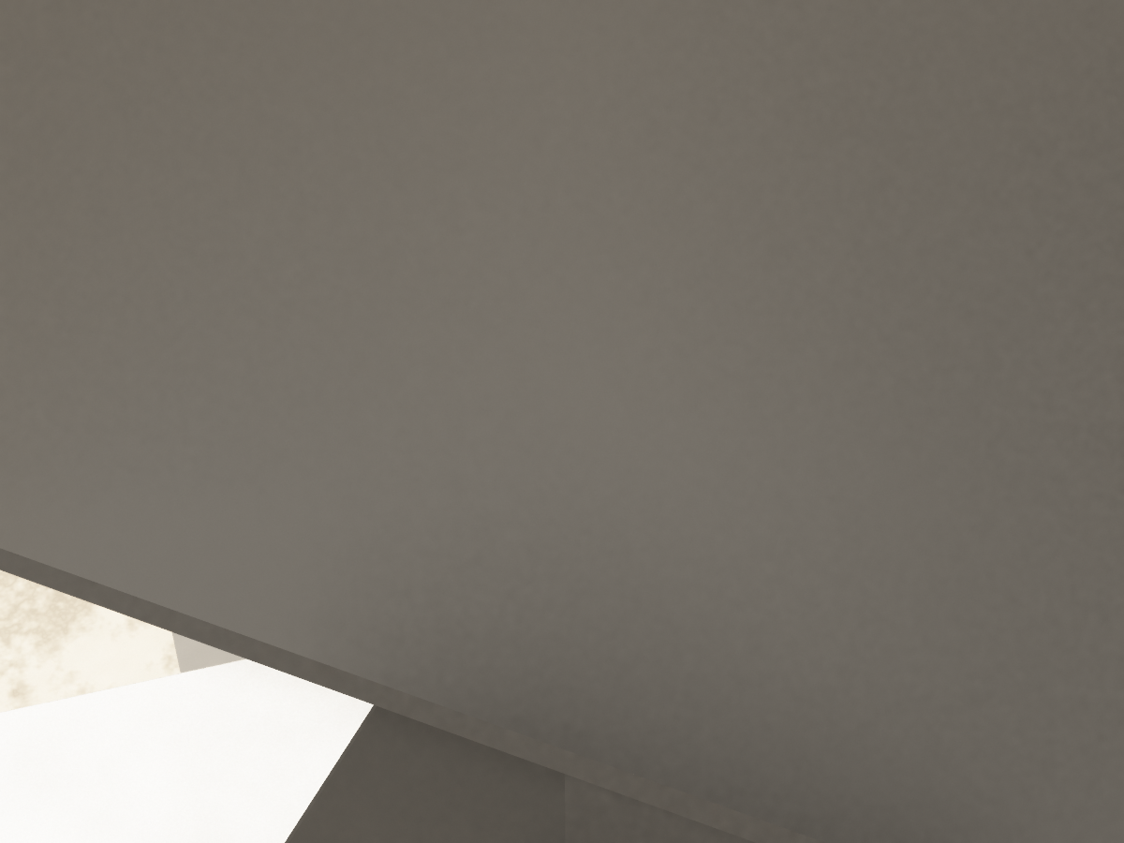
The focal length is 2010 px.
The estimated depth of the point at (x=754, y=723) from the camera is 47.6 cm.
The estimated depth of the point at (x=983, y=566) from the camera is 41.1 cm.
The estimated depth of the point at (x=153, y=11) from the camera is 40.8 cm.
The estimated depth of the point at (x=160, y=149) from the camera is 43.4 cm.
